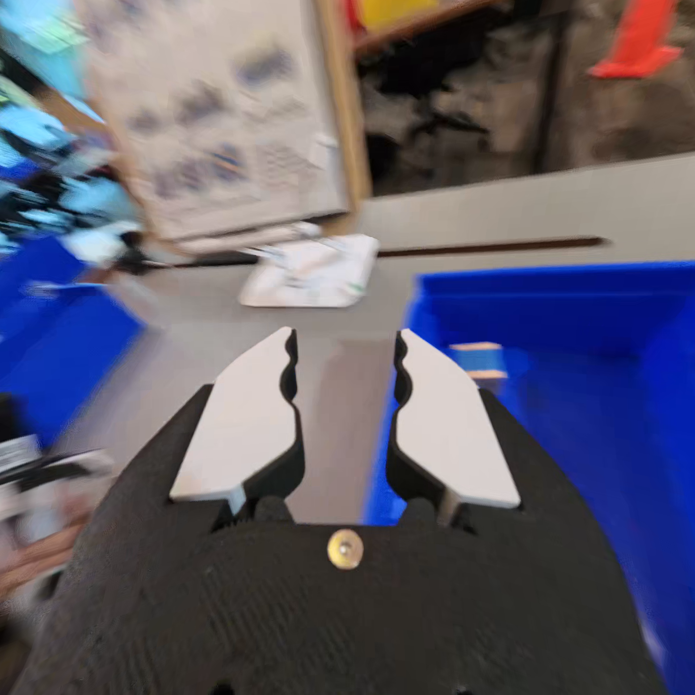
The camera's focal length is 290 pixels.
- In this image, which is closer: the spot at x=221, y=119 or the spot at x=28, y=188?
- The spot at x=221, y=119.
- Distance between the spot at x=28, y=188 and the spot at x=468, y=496 please
- About 503.1 cm.
- Give me the range from the camera to the spot at x=9, y=519.
- About 24.1 cm.
- Looking at this photo, what's the depth of the spot at x=41, y=255?
- About 74.2 cm.
- distance the spot at x=9, y=519 and the spot at x=185, y=337
- About 33.2 cm.
- Check whether the distance from the camera to the spot at x=449, y=602 exceeds 2 cm. Write 1 for yes and 0 for no.
- 1
